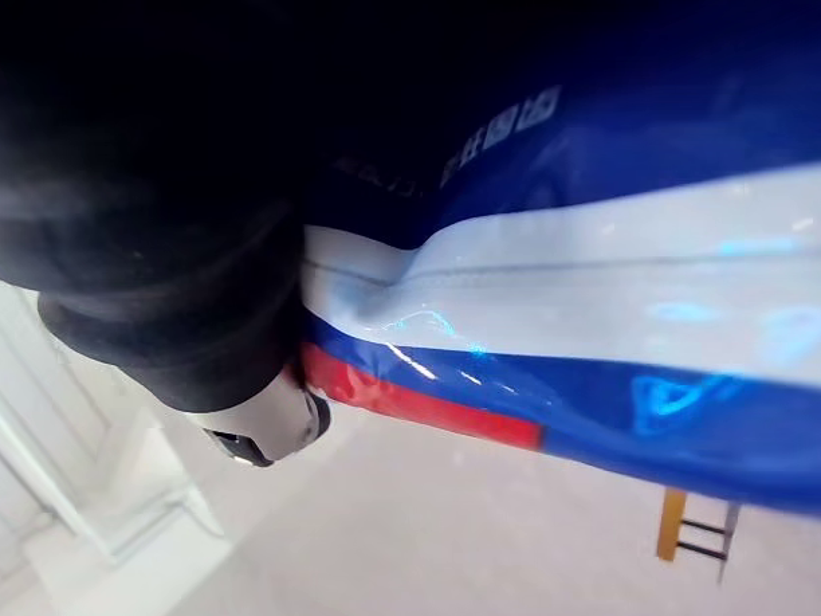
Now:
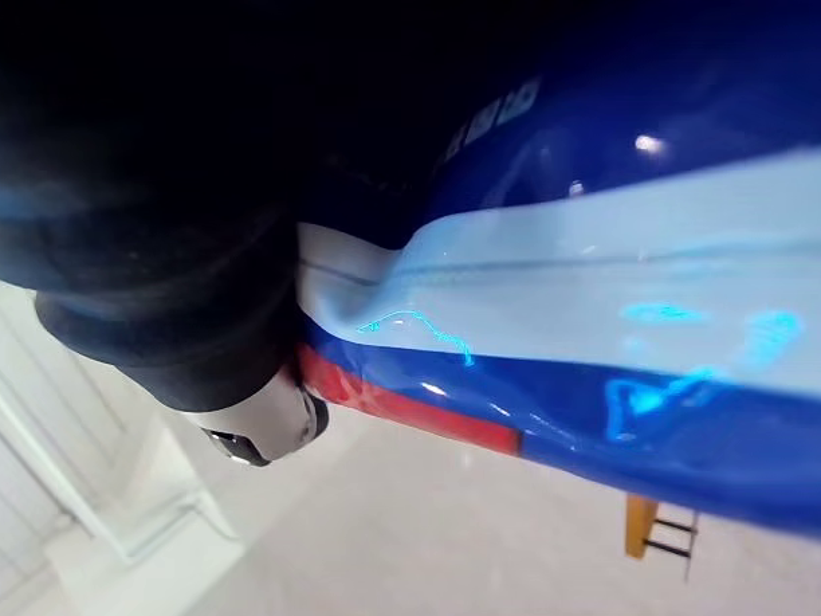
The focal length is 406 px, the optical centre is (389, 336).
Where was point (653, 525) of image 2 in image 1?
[682, 526]
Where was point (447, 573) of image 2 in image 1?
[448, 572]
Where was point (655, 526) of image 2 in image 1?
[683, 528]
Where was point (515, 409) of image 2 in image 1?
on the gripper
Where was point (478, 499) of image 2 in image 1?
[483, 497]
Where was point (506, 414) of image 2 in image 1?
on the gripper
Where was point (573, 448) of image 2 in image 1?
on the gripper
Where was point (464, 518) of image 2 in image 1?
[468, 516]
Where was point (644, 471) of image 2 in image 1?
on the gripper
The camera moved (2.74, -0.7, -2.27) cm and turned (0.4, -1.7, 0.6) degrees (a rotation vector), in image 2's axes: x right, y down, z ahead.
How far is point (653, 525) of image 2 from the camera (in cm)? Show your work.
In image 1: (682, 526)
Lens distortion: small
Without the rotation = (682, 526) rotated by (-0.4, 1.7, -0.6) degrees = (704, 531)
Parallax in x = 704 − 653 = 51 px
Pixels from centre = 704 − 389 = 315 px
Depth = (focal length × move right − pixels from centre × move ahead) / parallax = (406 × 2.74 − 315 × (-2.27)) / 51 = (1112.44 − (-715.05)) / 51 = 1827.49 / 51 = 35.8 cm
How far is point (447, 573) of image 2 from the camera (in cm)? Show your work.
In image 1: (448, 572)
Lens distortion: small
Without the rotation = (448, 572) rotated by (-0.4, 1.7, -0.6) degrees = (463, 576)
Parallax in x = 463 − 447 = 16 px
Pixels from centre = 463 − 389 = 74 px
Depth = (focal length × move right − pixels from centre × move ahead) / parallax = (406 × 2.74 − 74 × (-2.27)) / 16 = (1112.44 − (-167.98)) / 16 = 1280.42 / 16 = 80.0 cm
